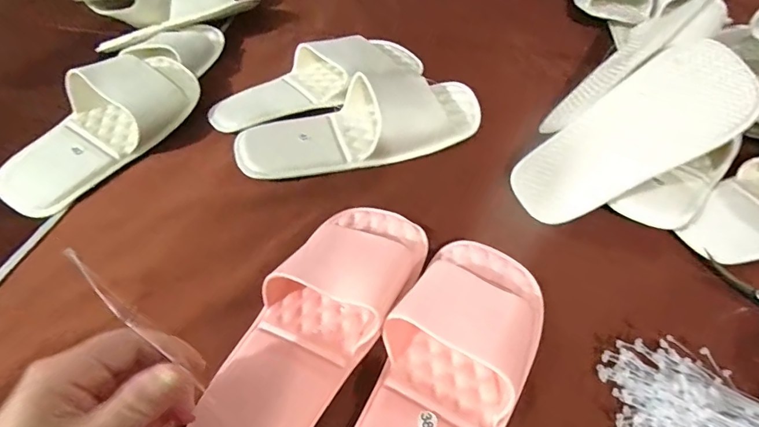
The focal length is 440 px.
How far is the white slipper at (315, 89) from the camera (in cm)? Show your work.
Edges: (207, 114), (421, 62)
Physical span across the view ≈ 26.7 cm
Span in the image = √((421 − 207)² + (114 − 62)²) = 220 px
Depth = focal length × physical span / span in the image = 440 × 26.7 / 220 = 53.4 cm
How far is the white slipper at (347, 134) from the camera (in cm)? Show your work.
Edges: (234, 141), (480, 107)
Physical span across the view ≈ 26.8 cm
Span in the image = √((480 − 234)² + (141 − 107)²) = 248 px
Depth = focal length × physical span / span in the image = 440 × 26.8 / 248 = 47.5 cm
